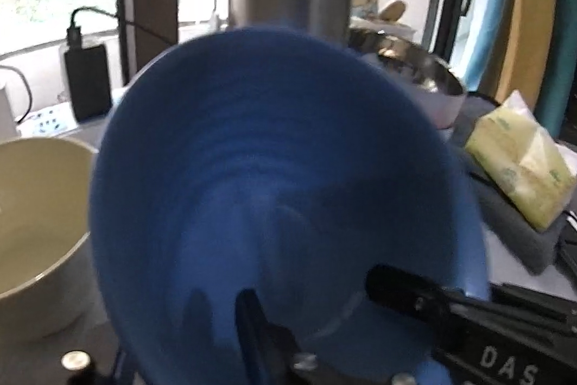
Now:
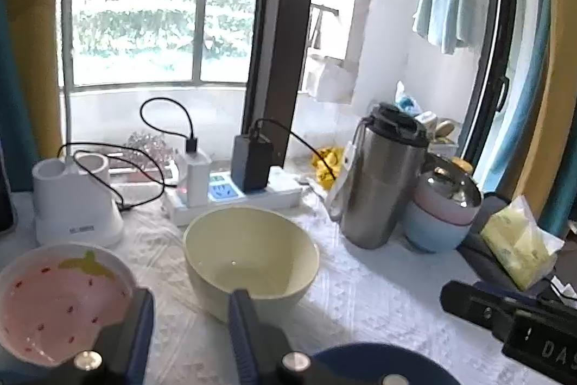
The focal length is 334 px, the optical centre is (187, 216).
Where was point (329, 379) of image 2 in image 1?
on the gripper
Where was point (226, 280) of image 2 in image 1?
[11, 260]
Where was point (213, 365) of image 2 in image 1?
out of view
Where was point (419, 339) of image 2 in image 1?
hidden
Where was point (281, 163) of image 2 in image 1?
hidden
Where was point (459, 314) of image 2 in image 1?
moved
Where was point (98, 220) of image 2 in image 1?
out of view
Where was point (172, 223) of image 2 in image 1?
out of view
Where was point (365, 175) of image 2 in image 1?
hidden
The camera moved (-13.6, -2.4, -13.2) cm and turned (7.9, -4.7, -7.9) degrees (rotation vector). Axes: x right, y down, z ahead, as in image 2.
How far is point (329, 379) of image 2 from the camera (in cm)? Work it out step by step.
In image 1: it moves with the camera, so can't triangulate
Depth ≈ 7.1 cm
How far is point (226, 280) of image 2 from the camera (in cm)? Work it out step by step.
In image 1: (11, 260)
Lens distortion: too large to triangulate
Depth ≈ 32.0 cm
